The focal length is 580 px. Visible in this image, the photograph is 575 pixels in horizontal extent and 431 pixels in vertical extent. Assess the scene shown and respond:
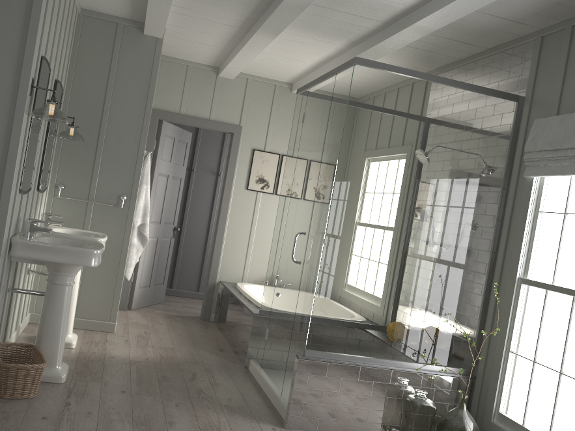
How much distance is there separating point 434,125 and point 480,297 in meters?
1.19

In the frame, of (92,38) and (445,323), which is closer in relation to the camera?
(445,323)

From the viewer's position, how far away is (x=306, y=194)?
4.13 meters

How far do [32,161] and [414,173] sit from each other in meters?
2.50

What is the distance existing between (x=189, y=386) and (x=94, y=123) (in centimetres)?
244

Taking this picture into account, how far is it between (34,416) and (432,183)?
277 centimetres

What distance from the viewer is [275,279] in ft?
14.9

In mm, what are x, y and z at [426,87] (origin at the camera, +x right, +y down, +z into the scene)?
(894, -824, 3784)

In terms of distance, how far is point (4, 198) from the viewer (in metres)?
3.17

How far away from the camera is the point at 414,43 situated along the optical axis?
14.8 ft

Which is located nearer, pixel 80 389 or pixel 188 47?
pixel 80 389

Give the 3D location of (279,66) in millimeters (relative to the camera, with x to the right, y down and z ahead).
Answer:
(-80, -1509, 5819)

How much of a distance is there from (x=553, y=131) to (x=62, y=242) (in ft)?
10.6

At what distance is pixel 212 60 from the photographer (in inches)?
237

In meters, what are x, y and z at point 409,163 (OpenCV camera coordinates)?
(0.79, -0.33, 3.78)

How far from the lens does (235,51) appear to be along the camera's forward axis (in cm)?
536

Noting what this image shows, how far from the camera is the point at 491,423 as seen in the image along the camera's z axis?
12.1ft

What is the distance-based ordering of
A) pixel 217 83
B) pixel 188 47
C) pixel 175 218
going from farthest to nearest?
pixel 175 218 > pixel 217 83 > pixel 188 47

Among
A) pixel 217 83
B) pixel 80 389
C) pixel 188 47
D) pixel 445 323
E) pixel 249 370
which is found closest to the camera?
pixel 80 389

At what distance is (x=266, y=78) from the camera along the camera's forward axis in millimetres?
6407

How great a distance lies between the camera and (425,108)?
3.79m

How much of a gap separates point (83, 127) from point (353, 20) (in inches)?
97.2

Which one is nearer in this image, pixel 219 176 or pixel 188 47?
pixel 188 47
